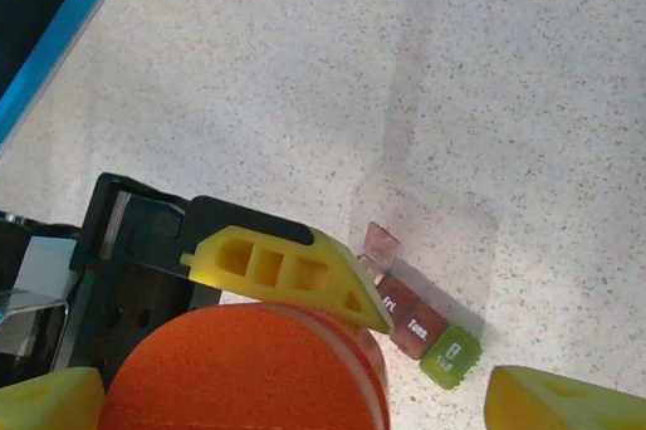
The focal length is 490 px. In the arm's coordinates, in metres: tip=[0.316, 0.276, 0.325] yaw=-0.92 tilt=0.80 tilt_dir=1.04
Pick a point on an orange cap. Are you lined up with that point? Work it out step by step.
Orange cap: at (249, 418)
Spot straight below the gripper: (294, 391)
Gap right in the picture: about -0.002 m
Gap up in the picture: about -0.002 m
Picture right, in the arm's axes = (cos(yaw), sin(yaw)) = (cos(-0.92), sin(-0.92)) = (0.606, -0.796)
Picture up, in the arm's axes = (-sin(yaw), cos(yaw)) = (0.796, 0.606)
Move = gap right * picture right + gap up * picture up = -0.002 * (0.606, -0.796) + (-0.002) * (0.796, 0.606) = (-0.003, 0.000) m
New position = tip + move = (0.316, 0.276) + (-0.003, 0.000) = (0.313, 0.276) m
Length of the move = sqrt((-0.003)^2 + 0.000^2) = 0.003 m
Lined up (within 0.02 m)? 0.003 < 0.02, so yes
